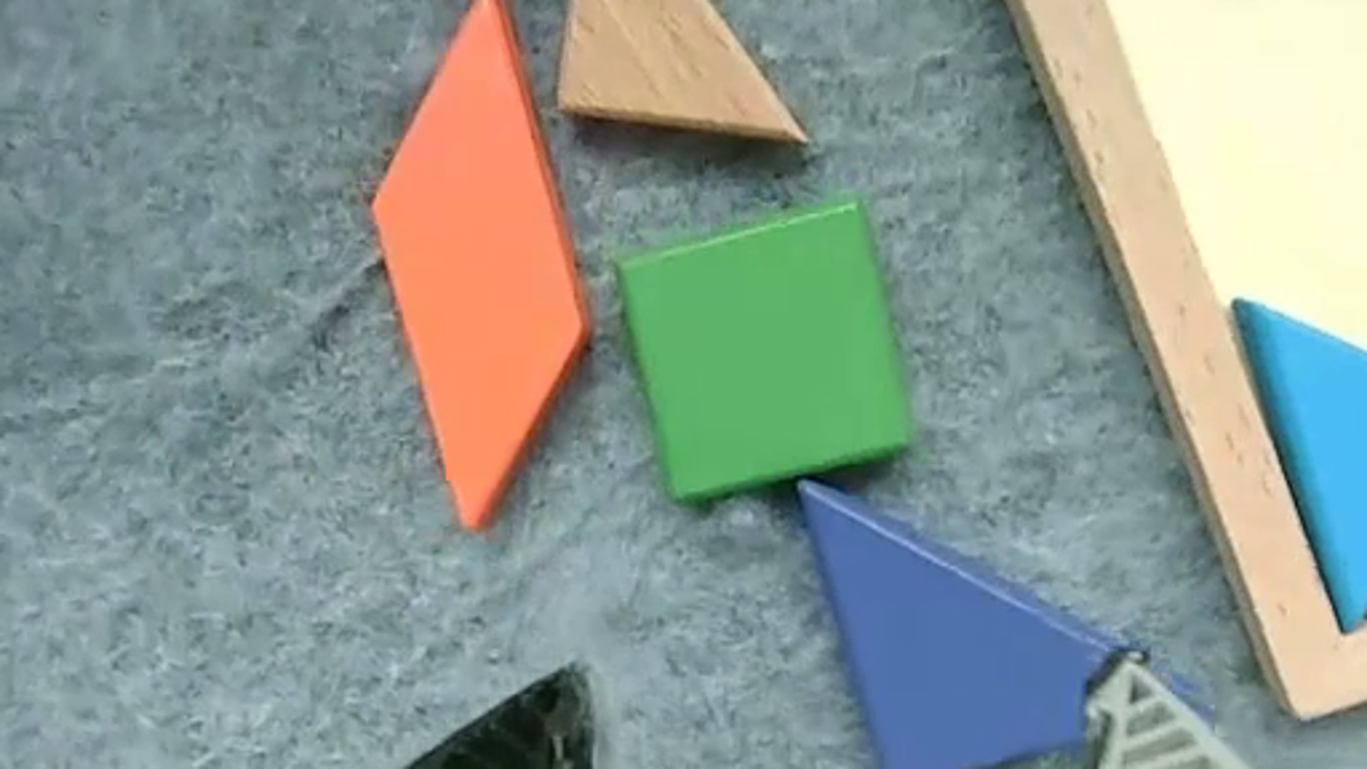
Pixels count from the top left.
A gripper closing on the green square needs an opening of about 35 millimeters.
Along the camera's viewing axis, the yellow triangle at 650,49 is 162 millimeters out.
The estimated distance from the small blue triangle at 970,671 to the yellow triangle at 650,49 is 97 millimeters.
